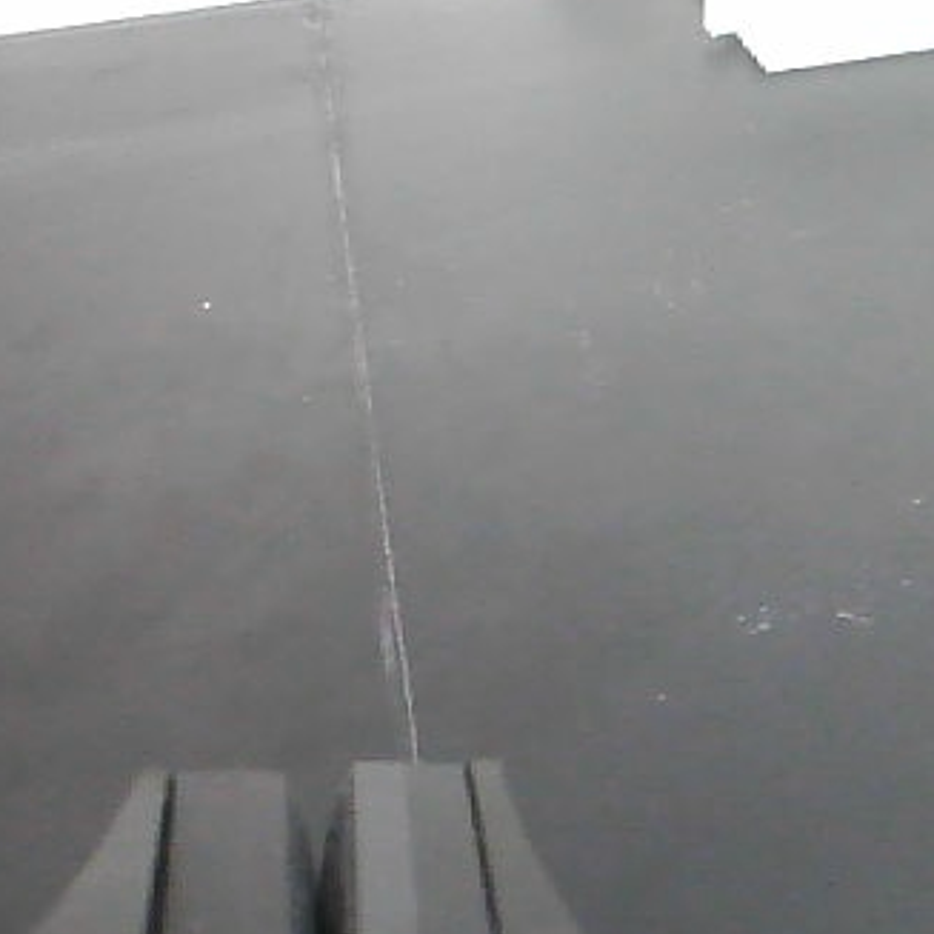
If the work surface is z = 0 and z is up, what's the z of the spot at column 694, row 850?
0.0in

